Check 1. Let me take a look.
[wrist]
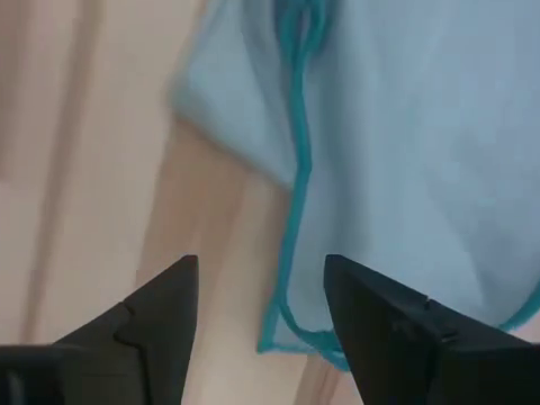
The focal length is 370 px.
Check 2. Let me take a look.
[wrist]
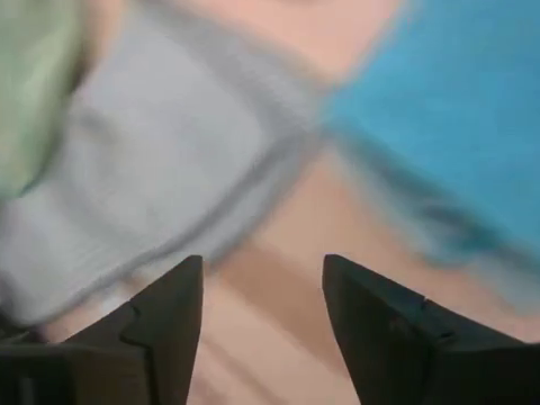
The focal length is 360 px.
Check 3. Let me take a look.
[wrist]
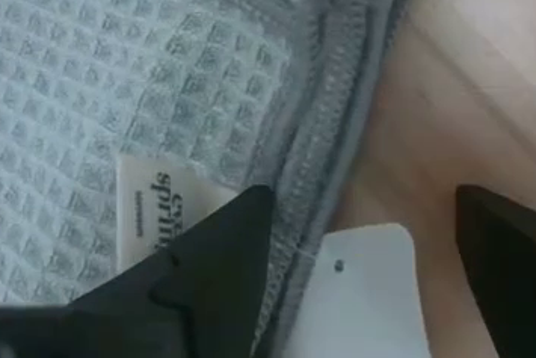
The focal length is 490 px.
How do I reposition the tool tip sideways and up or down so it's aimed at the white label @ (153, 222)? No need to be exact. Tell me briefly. Shift 5cm left and 0cm down.
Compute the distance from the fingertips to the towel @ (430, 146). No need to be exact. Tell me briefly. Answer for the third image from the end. Roughly 11cm.
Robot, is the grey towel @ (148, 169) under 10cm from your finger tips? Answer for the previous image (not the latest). Nope
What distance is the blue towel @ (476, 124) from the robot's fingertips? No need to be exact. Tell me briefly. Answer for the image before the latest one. Something like 13cm.
